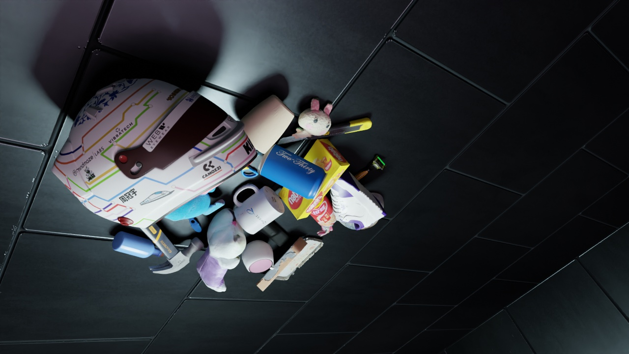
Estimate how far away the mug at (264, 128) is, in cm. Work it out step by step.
Opposite edges: (253, 145), (289, 109)
Real span across the line of sight ≈ 10.9 cm
Apparent span = √((289 - 253)² + (145 - 109)²) = 51 px
Focal length ≈ 450 px
Depth = focal length · real span / apparent span = 450 · 10.9 / 51 = 96.2 cm
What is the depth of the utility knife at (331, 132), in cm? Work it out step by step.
Opposite edges: (278, 144), (371, 122)
Real span across the line of sight ≈ 22.8 cm
Apparent span = √((371 - 278)² + (144 - 122)²) = 96 px
Depth = focal length · real span / apparent span = 450 · 22.8 / 96 = 106.9 cm
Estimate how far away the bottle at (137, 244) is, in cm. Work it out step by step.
Opposite edges: (112, 240), (163, 255)
Real span across the line of sight ≈ 13.2 cm
Apparent span = √((163 - 112)² + (255 - 240)²) = 53 px
Depth = focal length · real span / apparent span = 450 · 13.2 / 53 = 112.1 cm
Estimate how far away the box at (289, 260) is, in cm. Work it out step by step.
Opposite edges: (314, 237), (263, 291)
Real span across the line of sight ≈ 23.3 cm
Apparent span = √((314 - 263)² + (291 - 237)²) = 74 px
Depth = focal length · real span / apparent span = 450 · 23.3 / 74 = 141.7 cm
